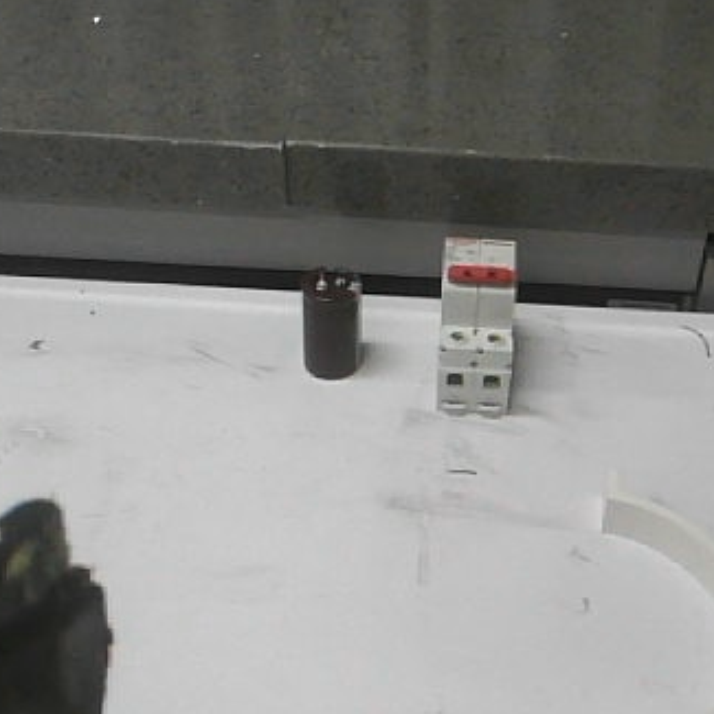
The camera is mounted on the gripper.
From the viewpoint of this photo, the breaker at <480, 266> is 51 cm away.
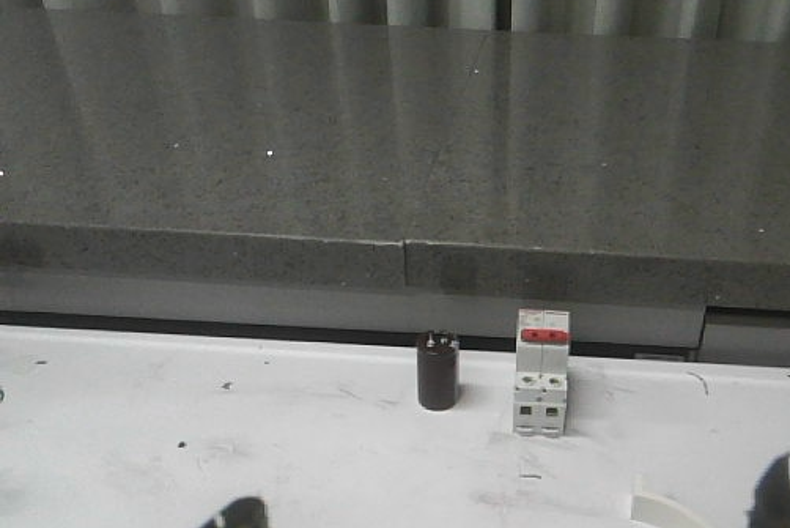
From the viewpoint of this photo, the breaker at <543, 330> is 51 cm away.
